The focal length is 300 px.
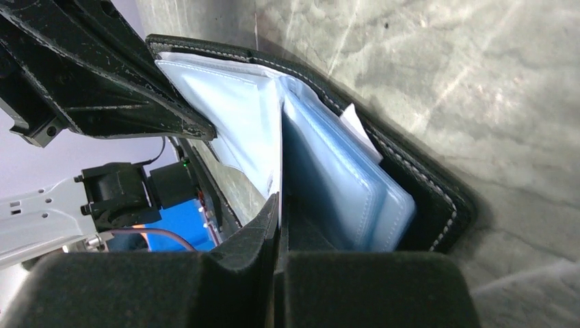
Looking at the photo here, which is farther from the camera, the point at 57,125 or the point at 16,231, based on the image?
the point at 16,231

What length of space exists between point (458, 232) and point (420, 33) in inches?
1.91

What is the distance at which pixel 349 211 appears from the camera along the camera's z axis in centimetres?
9.2

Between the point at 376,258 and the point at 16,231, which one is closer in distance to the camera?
the point at 376,258

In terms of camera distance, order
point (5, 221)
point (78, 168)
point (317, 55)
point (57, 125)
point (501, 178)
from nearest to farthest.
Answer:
point (501, 178), point (317, 55), point (57, 125), point (5, 221), point (78, 168)

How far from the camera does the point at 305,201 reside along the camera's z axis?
118mm

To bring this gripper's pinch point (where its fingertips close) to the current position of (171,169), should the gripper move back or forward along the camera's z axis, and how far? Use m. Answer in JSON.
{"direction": "forward", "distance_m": 0.285}

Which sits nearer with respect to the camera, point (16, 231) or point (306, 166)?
point (306, 166)

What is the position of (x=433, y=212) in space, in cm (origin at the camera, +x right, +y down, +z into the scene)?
(3.5, 1.3, 7.5)

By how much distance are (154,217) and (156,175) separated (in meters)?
0.059

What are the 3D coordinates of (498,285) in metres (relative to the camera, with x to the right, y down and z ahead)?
(0.049, 0.029, 0.070)

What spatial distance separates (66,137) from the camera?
60.0cm

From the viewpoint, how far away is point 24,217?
0.334 meters

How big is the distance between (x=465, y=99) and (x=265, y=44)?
0.097 meters

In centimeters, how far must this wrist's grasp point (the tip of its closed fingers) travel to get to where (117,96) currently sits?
11.2

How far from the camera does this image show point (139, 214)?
15.68 inches

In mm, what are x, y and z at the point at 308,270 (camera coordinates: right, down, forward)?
(1, 12, 32)

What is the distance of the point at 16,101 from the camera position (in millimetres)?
157

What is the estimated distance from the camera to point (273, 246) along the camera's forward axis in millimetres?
86

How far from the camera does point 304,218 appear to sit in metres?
0.107

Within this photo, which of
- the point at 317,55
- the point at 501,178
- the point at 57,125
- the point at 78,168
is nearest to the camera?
the point at 501,178

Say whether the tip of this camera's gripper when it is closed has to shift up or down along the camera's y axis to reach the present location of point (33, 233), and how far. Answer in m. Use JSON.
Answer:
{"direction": "down", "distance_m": 0.063}

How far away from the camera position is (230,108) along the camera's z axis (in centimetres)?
14.5

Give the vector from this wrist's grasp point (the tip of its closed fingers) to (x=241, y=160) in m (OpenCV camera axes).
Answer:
(-0.026, -0.020, 0.023)

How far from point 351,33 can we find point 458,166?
48mm

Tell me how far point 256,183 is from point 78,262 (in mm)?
138

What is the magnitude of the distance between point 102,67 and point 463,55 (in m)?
0.155
